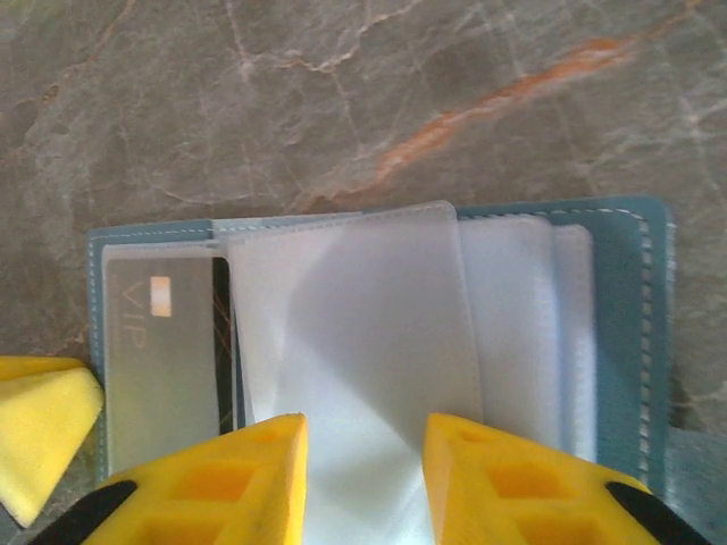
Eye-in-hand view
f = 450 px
Between the grey VIP card @ (159,363) and the teal card holder @ (653,295), the nearer to the camera turns out to be the teal card holder.
Looking through the camera, the spot at pixel (164,228) is about 12.7 centimetres away.
Of the pair the spot at pixel (602,234) and the spot at pixel (92,479), the one farther out is the spot at pixel (92,479).
The estimated depth of the spot at pixel (86,189) from the camera is 14.8 centimetres.
